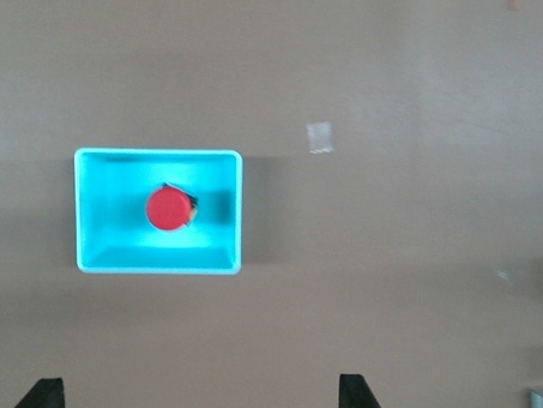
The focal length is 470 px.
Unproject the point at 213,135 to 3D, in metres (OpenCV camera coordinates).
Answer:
(-0.059, -0.069, 0.468)

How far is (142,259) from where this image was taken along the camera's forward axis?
430mm

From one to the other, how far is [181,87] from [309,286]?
9.57 inches

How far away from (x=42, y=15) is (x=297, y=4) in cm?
25.1

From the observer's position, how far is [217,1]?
45.4 cm

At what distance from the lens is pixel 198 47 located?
1.500 feet

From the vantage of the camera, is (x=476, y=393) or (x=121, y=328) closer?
(x=121, y=328)

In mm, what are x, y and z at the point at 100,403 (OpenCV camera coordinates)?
(-185, 215, 482)

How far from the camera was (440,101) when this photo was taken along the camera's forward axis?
1.595ft

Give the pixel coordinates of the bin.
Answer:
(155,270)

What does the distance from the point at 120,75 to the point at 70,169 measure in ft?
0.354

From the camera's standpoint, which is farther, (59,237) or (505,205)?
(505,205)

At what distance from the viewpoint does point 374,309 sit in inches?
19.74

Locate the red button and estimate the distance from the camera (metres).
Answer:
(168, 208), 0.391 metres

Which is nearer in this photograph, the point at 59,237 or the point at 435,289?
the point at 59,237

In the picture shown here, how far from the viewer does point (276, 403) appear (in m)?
0.501

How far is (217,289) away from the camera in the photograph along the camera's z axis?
483 mm

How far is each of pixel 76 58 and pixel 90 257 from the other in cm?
19.8

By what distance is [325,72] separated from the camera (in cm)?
47.2
